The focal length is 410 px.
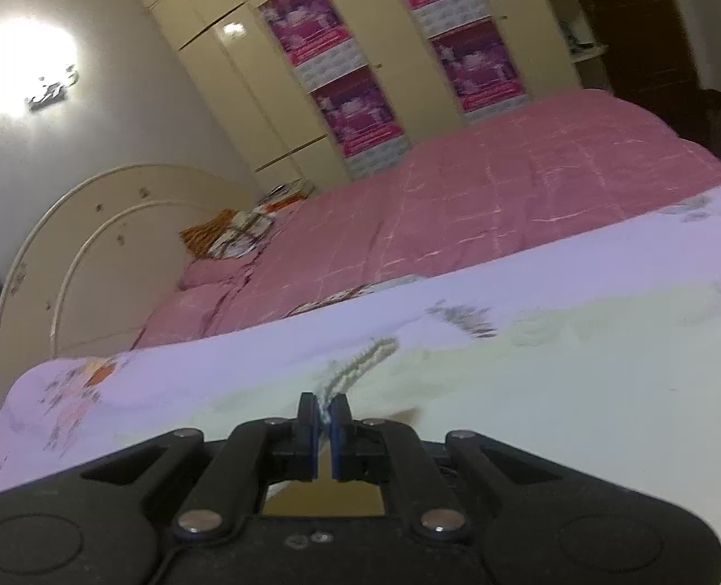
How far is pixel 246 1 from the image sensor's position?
73.25 inches

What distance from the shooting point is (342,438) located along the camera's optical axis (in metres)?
0.099

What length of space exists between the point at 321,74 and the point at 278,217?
886mm

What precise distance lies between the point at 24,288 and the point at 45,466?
946 millimetres

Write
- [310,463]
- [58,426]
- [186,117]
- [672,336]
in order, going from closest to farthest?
[310,463] < [672,336] < [58,426] < [186,117]

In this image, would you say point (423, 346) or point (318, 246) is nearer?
point (423, 346)

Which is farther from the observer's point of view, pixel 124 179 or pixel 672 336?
pixel 124 179

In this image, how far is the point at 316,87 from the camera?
2136 mm

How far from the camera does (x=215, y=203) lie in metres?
2.031

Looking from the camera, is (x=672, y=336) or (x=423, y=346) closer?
(x=672, y=336)

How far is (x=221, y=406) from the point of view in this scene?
336mm

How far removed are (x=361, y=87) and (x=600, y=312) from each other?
220.8 centimetres

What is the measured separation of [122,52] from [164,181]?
86.8 cm

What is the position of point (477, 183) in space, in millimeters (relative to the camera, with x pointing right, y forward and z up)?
(339, 1131, 313)

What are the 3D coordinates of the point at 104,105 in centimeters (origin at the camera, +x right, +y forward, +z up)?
(-119.2, 154.3, 91.1)

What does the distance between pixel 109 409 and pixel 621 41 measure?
3.116m

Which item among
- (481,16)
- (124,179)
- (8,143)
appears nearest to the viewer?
(8,143)

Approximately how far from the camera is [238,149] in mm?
2417

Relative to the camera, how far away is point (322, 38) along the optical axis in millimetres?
1964

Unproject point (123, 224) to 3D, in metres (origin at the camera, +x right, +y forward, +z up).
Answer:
(-0.952, 1.462, 0.287)

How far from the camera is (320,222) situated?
64.25 inches

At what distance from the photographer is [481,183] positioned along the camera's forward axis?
111.6 cm

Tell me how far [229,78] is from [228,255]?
1.242 metres
